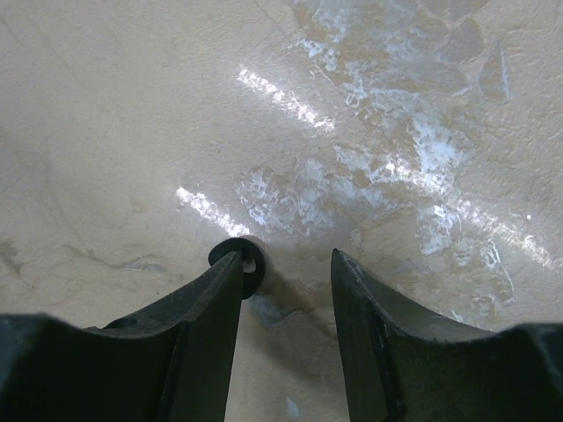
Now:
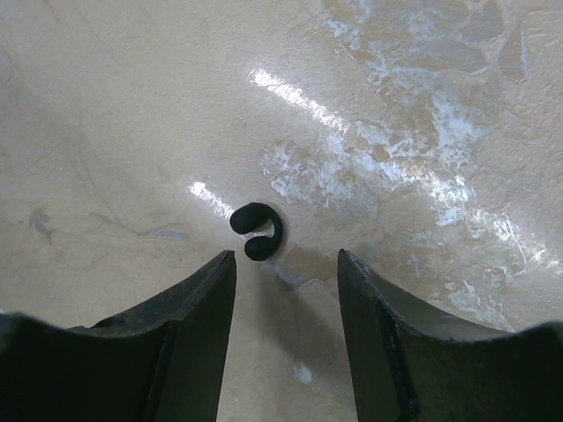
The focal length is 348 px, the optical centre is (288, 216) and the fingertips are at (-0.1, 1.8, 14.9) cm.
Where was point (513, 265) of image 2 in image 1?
[501, 294]
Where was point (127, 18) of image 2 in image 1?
[91, 38]
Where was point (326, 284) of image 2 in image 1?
[310, 316]
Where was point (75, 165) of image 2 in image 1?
[42, 195]
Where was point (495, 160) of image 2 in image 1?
[480, 185]
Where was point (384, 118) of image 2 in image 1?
[364, 142]
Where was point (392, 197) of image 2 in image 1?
[375, 225]
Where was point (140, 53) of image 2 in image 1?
[106, 76]
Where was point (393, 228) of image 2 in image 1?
[377, 257]
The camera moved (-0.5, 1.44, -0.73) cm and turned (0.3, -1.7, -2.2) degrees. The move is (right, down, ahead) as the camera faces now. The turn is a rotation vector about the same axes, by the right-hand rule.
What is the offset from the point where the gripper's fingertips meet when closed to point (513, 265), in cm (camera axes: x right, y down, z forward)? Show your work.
Same point in image 1: (501, 294)
Lens distortion: small
Corrected for the turn = (501, 294) rotated by (-0.3, 1.7, 2.2) degrees = (512, 306)
Shift in y = 306 - 265 = 41 px
Pixels from centre = 306 - 216 = 90 px
Depth = (focal length * move down - pixels from centre * move ahead) / shift = (348 * 1.44 - 90 * (-0.73)) / 41 = (501.12 - (-65.7)) / 41 = 566.82 / 41 = 13.8 cm
Right of the camera ≈ 9.1 cm
Down from the camera ≈ 2.0 cm
From the fingertips = (right, down, depth) - fingertips = (9.1, 2.0, 13.8) - (-0.1, 1.8, 14.9) = (9.2, 0.2, -1.1) cm
Would closing now pinch that exact spot? no
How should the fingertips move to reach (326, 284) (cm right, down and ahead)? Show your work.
Same point in image 1: (310, 316)
Lens distortion: small
Corrected for the turn = (310, 316) rotated by (-0.3, 1.7, 2.2) degrees = (317, 319)
Shift in y = 319 - 284 = 35 px
Pixels from centre = 319 - 216 = 103 px
Depth = (focal length * move down - pixels from centre * move ahead) / shift = (348 * 1.44 - 103 * (-0.73)) / 35 = (501.12 - (-75.19)) / 35 = 576.31 / 35 = 16.5 cm
Right of the camera = (x - centre x) * depth / focal length = (326 - 288) * 16.5 / 348 = 1.8 cm
Down from the camera = (y - centre y) * depth / focal length = (284 - 216) * 16.5 / 348 = 3.2 cm
From the fingertips = (right, down, depth) - fingertips = (1.8, 3.2, 16.5) - (-0.1, 1.8, 14.9) = (1.9, 1.4, 1.6) cm
Would closing now pinch that exact spot? no
